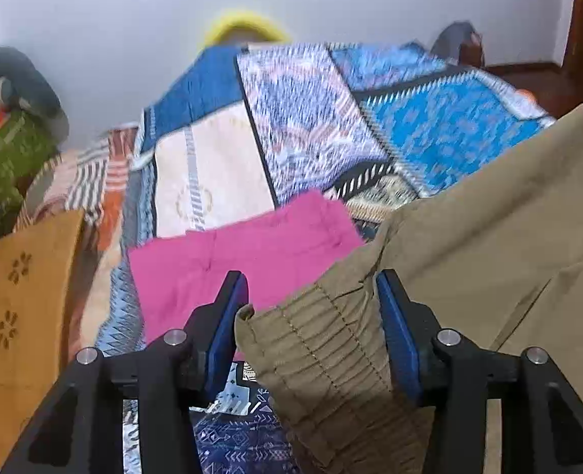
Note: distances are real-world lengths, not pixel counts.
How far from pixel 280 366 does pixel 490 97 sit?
0.503 meters

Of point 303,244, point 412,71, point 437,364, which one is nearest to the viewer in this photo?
point 437,364

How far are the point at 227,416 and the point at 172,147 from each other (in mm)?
393

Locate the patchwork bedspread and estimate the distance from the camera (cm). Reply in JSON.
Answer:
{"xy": [310, 116], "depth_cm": 43.1}

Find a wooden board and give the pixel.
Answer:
[16, 319]

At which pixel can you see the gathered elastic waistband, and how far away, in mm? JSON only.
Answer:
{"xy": [325, 344], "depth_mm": 110}

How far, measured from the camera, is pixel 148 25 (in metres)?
0.945

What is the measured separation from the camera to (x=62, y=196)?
0.608 metres

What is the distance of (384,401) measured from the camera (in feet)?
0.322

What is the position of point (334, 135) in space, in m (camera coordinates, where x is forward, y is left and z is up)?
(0.419, -0.061, 0.142)

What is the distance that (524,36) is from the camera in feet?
4.033

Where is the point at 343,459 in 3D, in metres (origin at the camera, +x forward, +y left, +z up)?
(0.092, -0.017, -0.083)

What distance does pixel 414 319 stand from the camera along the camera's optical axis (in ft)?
0.275

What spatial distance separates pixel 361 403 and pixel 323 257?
0.232 m

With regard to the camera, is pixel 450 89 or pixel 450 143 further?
pixel 450 89

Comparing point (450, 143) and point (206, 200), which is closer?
point (450, 143)

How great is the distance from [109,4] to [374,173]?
1272 millimetres

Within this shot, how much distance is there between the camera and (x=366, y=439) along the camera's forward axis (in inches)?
3.73

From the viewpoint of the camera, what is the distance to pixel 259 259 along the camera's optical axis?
353mm

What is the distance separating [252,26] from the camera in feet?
3.476
